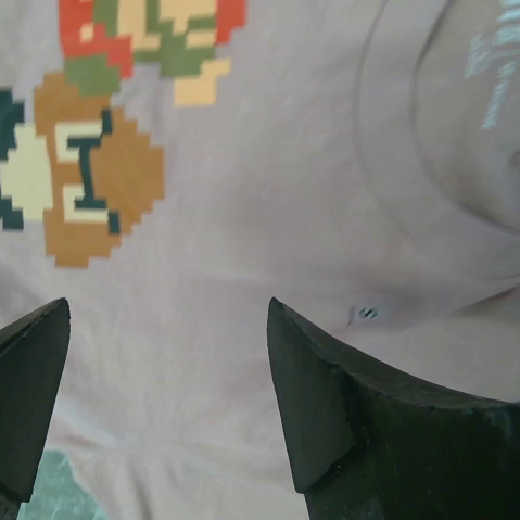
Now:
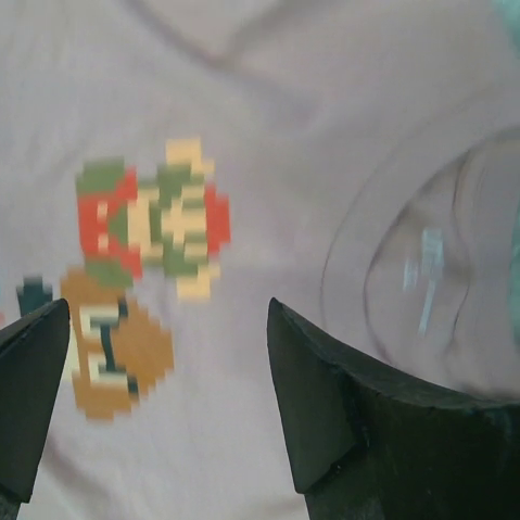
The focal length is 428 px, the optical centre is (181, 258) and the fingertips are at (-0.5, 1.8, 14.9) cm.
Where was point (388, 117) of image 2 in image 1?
out of view
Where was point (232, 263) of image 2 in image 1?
[246, 53]
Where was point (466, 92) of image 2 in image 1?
out of view
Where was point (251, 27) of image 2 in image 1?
out of view
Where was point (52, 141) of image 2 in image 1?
out of view
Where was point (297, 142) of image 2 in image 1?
out of view
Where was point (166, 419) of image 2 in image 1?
[151, 265]
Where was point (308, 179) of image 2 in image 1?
out of view
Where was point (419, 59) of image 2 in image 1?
out of view
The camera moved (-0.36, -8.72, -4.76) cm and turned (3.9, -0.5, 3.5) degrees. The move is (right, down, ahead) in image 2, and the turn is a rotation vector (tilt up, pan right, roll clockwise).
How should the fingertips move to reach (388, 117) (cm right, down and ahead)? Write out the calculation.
Same point in image 1: out of view, so can't triangulate
Depth by eye ≈ 21.7 cm
Right of the camera = (x - centre x) · depth / focal length = (388 - 181) · 21.7 / 428 = 10.5 cm
Down from the camera = (y - centre y) · depth / focal length = (117 - 258) · 21.7 / 428 = -7.1 cm
Offset = (right, down, depth) - fingertips = (10.5, -7.1, 21.7) - (-0.5, 1.8, 14.9) = (11.0, -8.9, 6.8) cm
Between the fingers? no
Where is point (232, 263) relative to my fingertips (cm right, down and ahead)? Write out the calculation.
Same point in image 1: (246, 53)
Lens distortion: small
Corrected for the turn = (246, 53) rotated by (-3.9, 0.5, -3.5) degrees = (236, 84)
Shift in y = 84 - 263 = -179 px
Pixels from centre = 84 - 258 = -174 px
Depth = (focal length · move down - pixels from centre · move ahead) / shift = (428 · (-8.72) - (-174) · (-4.76)) / (-179) = (-3732.16 - 828.24) / (-179) = -4560.4 / (-179) = 25.5 cm
Right of the camera = (x - centre x) · depth / focal length = (232 - 181) · 25.5 / 428 = 3.0 cm
Down from the camera = (y - centre y) · depth / focal length = (263 - 258) · 25.5 / 428 = 0.3 cm
Offset = (right, down, depth) - fingertips = (3.0, 0.3, 25.5) - (-0.5, 1.8, 14.9) = (3.5, -1.5, 10.6) cm
Between the fingers? no
